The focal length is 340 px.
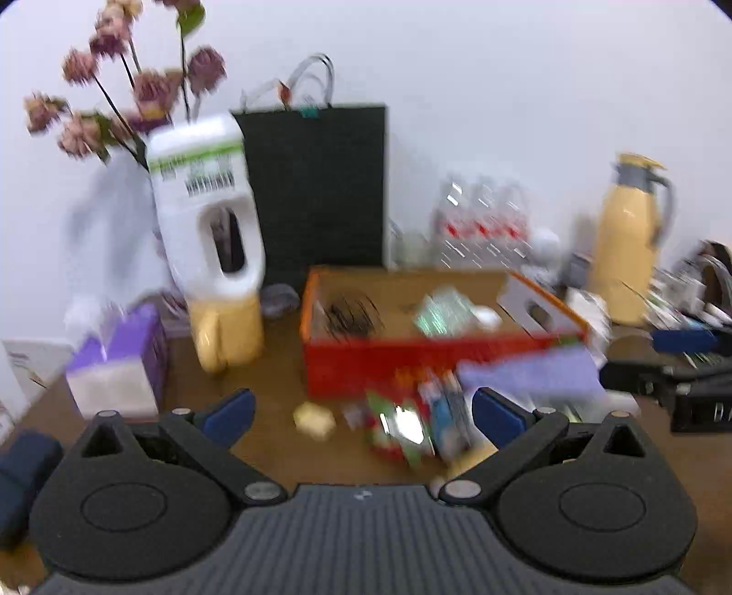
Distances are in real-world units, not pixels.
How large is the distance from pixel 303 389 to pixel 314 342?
76 mm

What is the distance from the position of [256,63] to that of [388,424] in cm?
62.0

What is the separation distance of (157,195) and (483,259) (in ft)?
1.81

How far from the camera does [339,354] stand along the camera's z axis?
12.22 inches

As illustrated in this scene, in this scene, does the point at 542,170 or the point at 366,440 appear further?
the point at 542,170

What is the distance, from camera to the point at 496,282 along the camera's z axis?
544 millimetres

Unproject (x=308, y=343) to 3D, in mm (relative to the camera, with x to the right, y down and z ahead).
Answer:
(-51, 33, 306)

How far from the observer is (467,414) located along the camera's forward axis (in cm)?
25.0

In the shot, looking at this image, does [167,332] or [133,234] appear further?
[133,234]

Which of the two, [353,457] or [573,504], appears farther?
[353,457]

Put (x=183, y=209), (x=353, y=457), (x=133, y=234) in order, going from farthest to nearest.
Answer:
(x=133, y=234)
(x=183, y=209)
(x=353, y=457)

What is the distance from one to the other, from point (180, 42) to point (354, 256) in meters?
0.56

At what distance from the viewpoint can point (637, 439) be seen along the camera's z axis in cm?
6.4

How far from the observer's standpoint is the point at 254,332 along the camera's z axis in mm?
404

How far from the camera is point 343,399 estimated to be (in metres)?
0.34

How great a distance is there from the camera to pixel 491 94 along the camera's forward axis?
1.763 ft

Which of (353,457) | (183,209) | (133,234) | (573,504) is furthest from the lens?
(133,234)

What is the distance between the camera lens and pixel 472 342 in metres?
0.32

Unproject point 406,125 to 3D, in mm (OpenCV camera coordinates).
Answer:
(77, -331, 559)

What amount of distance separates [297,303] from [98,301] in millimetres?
308

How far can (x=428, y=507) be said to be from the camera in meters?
0.05

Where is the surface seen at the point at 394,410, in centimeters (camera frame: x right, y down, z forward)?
(2.4, 8.4, 27.0)

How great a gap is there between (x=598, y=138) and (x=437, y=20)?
436mm
